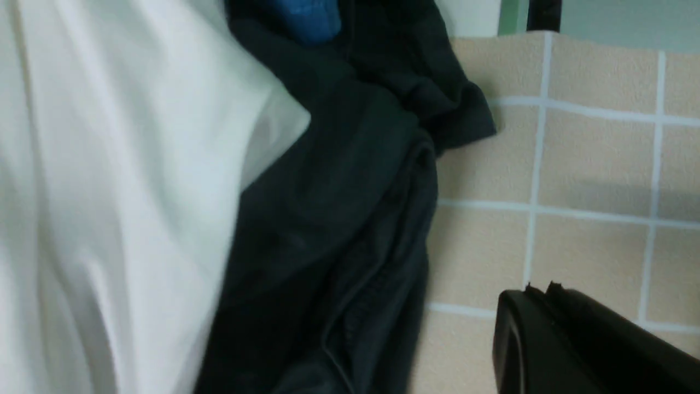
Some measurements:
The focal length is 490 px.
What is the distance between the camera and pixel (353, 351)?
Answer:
~16.2 centimetres.
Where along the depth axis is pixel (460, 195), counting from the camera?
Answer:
~18.1 centimetres.
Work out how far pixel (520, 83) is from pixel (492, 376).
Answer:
~10.7 centimetres.
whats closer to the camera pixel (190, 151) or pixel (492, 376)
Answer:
Pixel (190, 151).
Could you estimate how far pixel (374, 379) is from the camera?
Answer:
~16.7 centimetres.
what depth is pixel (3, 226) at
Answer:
~10.4 centimetres.
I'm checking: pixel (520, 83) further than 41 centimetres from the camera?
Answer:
No.
